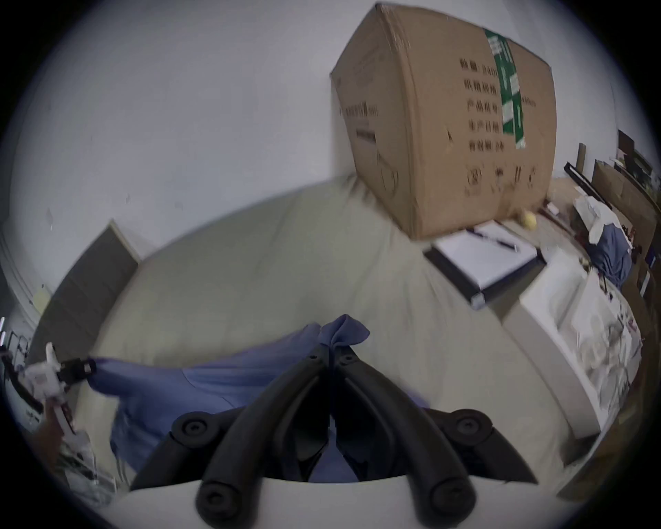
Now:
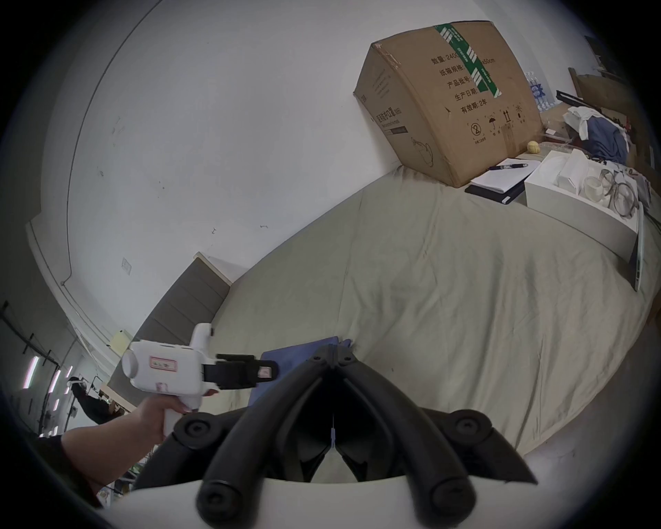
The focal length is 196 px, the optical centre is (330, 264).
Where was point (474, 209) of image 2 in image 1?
[427, 297]
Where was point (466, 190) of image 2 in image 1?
[425, 253]
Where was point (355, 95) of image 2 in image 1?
[331, 76]
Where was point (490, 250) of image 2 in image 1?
[424, 391]
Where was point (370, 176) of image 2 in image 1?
[314, 176]
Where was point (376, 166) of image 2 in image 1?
[324, 167]
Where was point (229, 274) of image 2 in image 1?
[139, 249]
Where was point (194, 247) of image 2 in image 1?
[111, 212]
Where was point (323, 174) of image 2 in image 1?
[259, 159]
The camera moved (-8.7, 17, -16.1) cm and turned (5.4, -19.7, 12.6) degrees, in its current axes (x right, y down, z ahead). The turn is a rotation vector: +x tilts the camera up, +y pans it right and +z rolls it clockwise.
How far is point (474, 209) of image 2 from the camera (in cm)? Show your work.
Same point in image 1: (427, 297)
Lens distortion: too large to triangulate
Estimated depth: about 38.7 cm
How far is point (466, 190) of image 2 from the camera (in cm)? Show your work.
Same point in image 1: (425, 253)
Lens distortion: too large to triangulate
Estimated depth: about 45.6 cm
